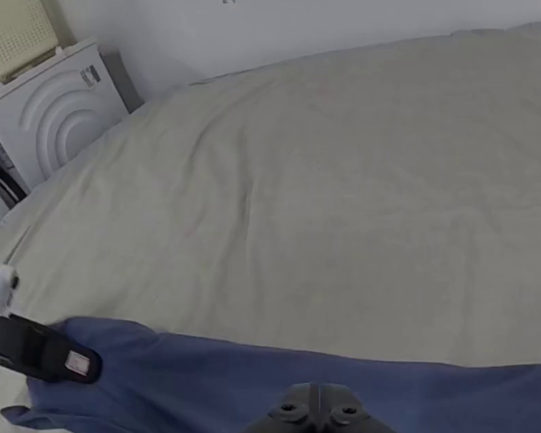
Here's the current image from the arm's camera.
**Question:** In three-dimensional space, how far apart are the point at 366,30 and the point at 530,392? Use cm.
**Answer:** Straight line: 107.9 centimeters.

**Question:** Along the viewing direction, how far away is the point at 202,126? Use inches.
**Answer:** 34.2 inches.

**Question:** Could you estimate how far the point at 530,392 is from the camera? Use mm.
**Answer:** That's 202 millimeters.

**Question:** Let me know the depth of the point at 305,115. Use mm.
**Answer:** The point at 305,115 sits about 707 millimeters away.

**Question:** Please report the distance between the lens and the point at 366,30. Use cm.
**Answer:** It's roughly 104.4 centimeters from the lens.

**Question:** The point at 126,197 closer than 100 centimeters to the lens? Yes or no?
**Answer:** yes

